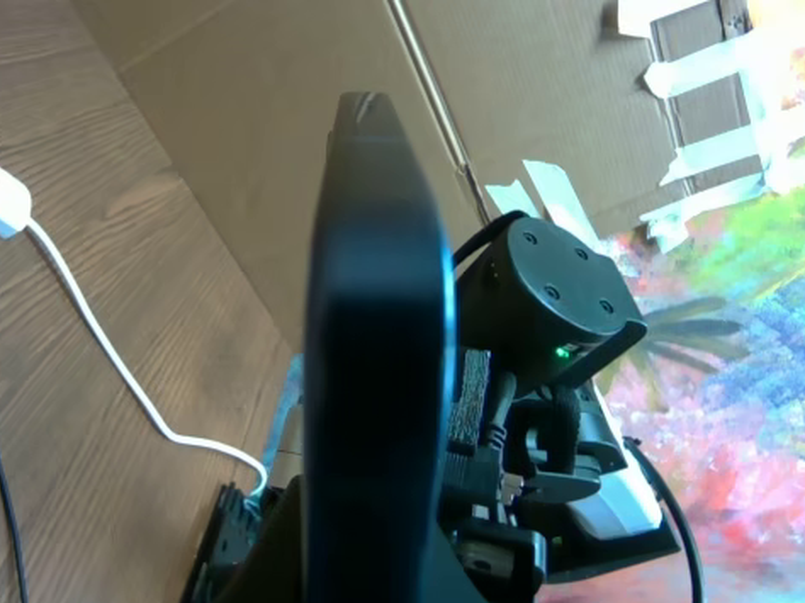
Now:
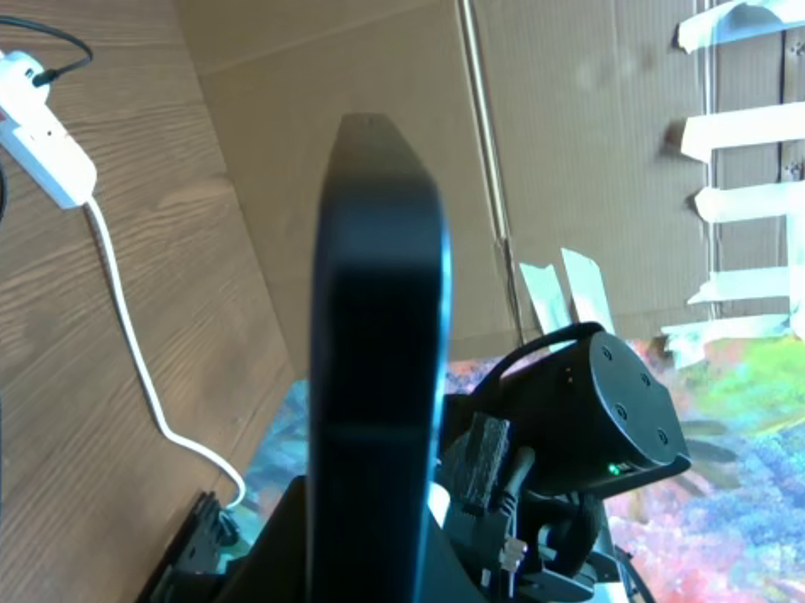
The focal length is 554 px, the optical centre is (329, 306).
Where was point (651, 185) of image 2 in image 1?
[598, 74]
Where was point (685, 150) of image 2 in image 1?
[623, 30]
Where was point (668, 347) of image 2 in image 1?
[650, 234]
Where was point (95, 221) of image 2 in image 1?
[43, 244]
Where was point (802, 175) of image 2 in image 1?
[746, 27]
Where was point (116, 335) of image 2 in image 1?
[94, 352]
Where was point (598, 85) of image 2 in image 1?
out of view
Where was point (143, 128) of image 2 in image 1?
[71, 139]
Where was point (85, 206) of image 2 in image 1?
[27, 230]
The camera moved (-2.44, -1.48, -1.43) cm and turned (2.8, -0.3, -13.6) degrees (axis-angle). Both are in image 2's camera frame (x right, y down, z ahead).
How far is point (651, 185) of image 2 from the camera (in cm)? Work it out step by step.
Match in image 1: (598, 74)
Lens distortion: small
Corrected for the turn = (598, 74) rotated by (-2.8, 0.3, 13.6) degrees = (640, 173)
Shift in y = 173 − 185 = -12 px
Pixels from centre = 173 − 306 = -133 px
Depth = (focal length × move down − pixels from centre × move ahead) ÷ shift = (554 × (-1.48) − (-133) × (-1.43)) ÷ (-12) = (-819.92 − 190.19) ÷ (-12) = -1010.11 ÷ (-12) = 84.2 cm
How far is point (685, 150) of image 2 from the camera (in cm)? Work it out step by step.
Match in image 1: (623, 30)
Lens distortion: small
Corrected for the turn = (623, 30) rotated by (-2.8, 0.3, 13.6) degrees = (674, 137)
Shift in y = 137 − 150 = -13 px
Pixels from centre = 137 − 306 = -169 px
Depth = (focal length × move down − pixels from centre × move ahead) ÷ shift = (554 × (-1.48) − (-169) × (-1.43)) ÷ (-13) = (-819.92 − 241.67) ÷ (-13) = -1061.59 ÷ (-13) = 81.7 cm
